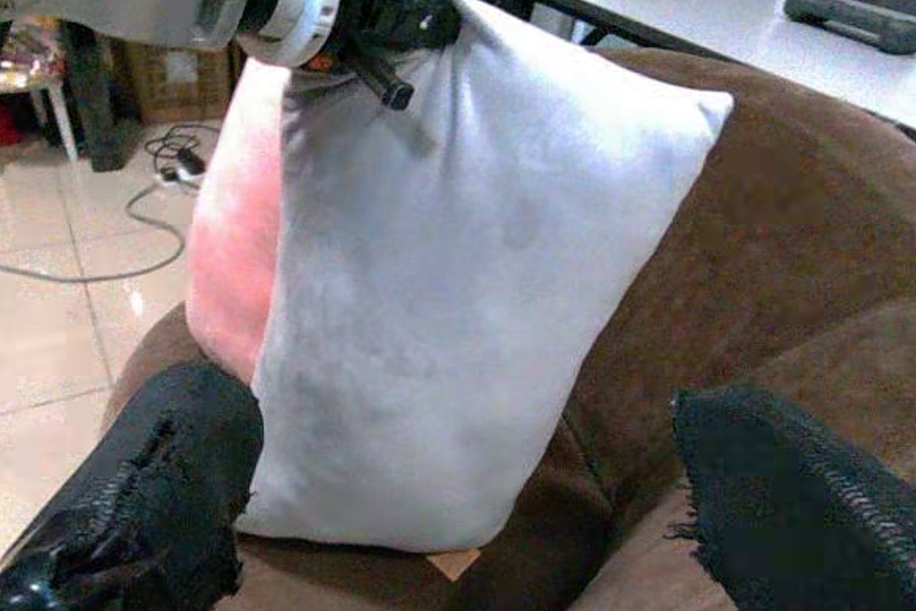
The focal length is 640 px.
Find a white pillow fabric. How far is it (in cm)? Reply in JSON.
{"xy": [468, 236], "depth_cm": 38.9}
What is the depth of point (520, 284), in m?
0.401
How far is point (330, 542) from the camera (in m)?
0.525
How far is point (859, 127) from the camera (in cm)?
55.0
